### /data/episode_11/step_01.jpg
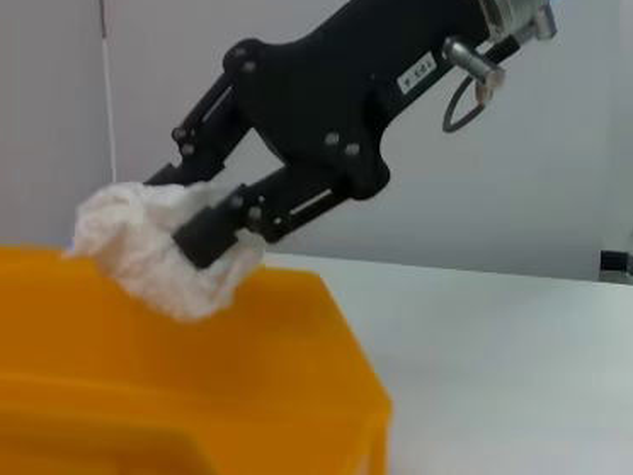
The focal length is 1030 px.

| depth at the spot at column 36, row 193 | 73 centimeters |
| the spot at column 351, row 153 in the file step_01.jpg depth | 38 centimeters |
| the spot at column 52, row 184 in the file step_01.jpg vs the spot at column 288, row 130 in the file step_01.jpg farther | the spot at column 52, row 184 in the file step_01.jpg |
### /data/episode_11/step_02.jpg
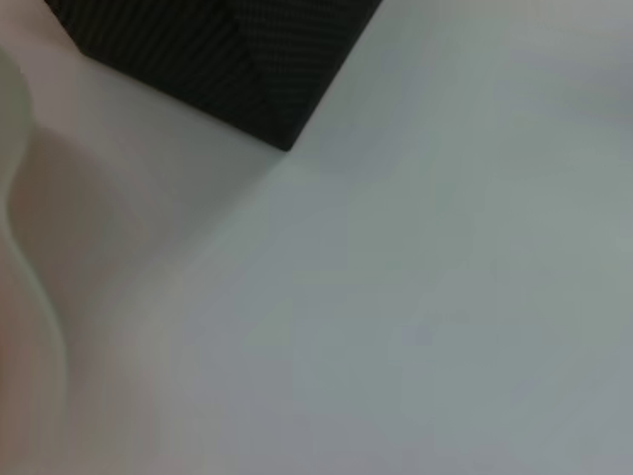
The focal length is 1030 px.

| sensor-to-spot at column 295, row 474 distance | 26 centimeters |
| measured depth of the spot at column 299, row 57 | 26 centimeters |
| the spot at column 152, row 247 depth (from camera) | 28 centimeters |
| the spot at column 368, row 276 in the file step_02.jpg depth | 27 centimeters |
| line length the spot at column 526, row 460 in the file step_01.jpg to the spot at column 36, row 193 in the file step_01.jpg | 39 centimeters |
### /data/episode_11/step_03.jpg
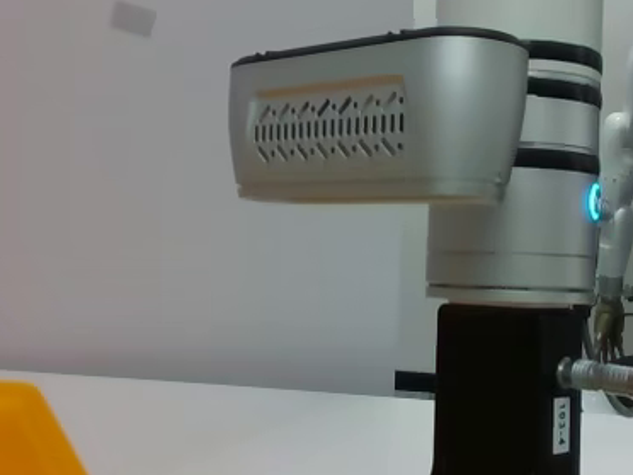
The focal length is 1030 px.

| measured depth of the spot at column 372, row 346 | 80 centimeters |
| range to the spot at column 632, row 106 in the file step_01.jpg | 263 centimeters |
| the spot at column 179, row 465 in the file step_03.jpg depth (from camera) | 63 centimeters |
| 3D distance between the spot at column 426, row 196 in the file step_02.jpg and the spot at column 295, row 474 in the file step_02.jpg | 8 centimeters |
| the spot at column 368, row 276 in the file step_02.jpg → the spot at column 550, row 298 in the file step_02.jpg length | 5 centimeters |
